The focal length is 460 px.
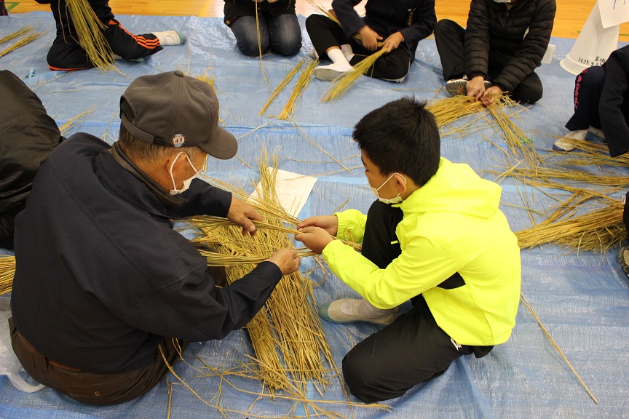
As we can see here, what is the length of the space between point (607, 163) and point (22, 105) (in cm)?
279

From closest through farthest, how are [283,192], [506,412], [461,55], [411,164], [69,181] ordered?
[69,181] → [411,164] → [506,412] → [283,192] → [461,55]

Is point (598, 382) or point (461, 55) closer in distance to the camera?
point (598, 382)

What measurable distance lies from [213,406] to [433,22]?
2.76m

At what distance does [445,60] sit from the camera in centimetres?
308

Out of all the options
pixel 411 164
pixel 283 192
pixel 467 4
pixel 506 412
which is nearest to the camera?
pixel 411 164

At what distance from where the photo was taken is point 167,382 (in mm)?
1519

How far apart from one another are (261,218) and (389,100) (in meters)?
1.51

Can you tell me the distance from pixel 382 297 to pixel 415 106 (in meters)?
0.57

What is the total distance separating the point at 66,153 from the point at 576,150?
2576 millimetres

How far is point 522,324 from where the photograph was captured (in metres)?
1.76

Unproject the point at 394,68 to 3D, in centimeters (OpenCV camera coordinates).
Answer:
(53, -93, 303)

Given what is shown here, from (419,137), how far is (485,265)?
41 cm

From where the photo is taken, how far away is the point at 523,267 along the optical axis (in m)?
1.98

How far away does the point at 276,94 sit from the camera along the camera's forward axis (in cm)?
282

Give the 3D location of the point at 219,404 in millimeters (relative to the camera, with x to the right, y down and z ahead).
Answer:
(-310, 638, 1499)

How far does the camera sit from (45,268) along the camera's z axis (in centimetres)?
108

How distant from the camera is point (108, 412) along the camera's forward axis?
144cm

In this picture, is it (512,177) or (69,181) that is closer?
(69,181)

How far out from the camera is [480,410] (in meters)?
1.50

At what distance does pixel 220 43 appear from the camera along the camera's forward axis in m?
3.40

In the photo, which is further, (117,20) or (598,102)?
(117,20)

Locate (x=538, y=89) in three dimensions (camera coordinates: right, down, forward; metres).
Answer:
(1.40, -0.75, 2.86)
